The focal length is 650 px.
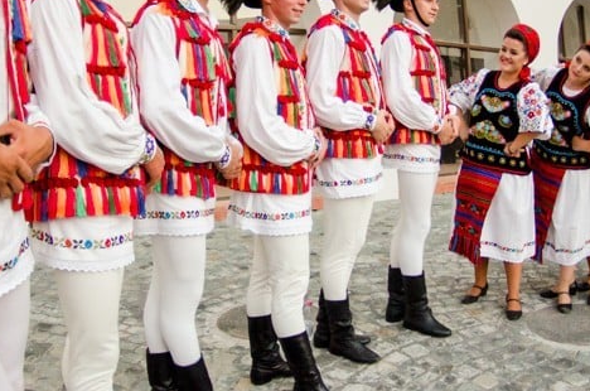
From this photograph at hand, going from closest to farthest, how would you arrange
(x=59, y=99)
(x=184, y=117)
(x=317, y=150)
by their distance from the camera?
(x=59, y=99), (x=184, y=117), (x=317, y=150)

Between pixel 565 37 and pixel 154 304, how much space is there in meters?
13.7

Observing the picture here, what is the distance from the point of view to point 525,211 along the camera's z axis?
4.64 metres

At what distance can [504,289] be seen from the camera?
5259 millimetres

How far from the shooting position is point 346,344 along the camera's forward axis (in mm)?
3864

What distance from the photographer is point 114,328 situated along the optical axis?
237cm

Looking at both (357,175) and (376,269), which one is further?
(376,269)

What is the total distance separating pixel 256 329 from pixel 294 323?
1.52ft

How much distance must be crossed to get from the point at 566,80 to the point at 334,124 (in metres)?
2.21

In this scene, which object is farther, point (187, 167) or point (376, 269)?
point (376, 269)

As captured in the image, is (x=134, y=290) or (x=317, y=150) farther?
(x=134, y=290)

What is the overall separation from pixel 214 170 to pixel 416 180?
1.61 meters

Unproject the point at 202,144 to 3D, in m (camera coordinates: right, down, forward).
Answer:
(-0.38, -0.21, 2.64)

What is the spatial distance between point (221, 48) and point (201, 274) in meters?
1.01

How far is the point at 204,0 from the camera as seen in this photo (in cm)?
300

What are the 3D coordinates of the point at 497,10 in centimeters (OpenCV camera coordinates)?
(361, -331, 1135)

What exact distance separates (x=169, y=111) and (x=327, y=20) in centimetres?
150

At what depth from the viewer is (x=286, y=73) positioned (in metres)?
3.22

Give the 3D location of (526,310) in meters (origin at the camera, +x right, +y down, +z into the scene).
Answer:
(1.68, 0.83, 4.78)

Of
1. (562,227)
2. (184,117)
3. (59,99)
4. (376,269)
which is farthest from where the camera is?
(376,269)

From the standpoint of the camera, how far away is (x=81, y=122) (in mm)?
2146

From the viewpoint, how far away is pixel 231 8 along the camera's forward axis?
12.0ft

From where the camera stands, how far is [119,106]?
2313mm
